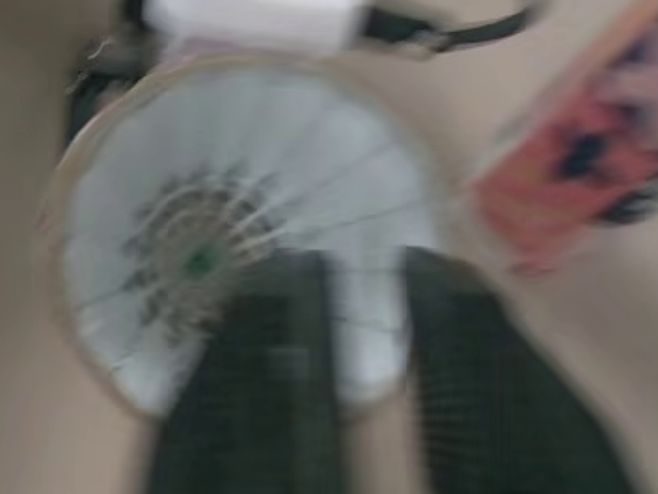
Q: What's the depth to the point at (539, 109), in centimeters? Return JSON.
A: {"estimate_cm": 27.6}
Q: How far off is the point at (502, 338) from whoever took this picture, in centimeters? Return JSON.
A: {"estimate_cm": 7.5}
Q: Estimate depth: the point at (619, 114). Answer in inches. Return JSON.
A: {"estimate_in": 9.9}
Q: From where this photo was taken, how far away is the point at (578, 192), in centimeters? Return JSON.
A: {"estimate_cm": 28.4}
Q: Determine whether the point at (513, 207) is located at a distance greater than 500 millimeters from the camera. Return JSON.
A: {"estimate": false}
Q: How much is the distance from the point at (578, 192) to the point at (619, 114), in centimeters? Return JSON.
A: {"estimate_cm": 4.1}
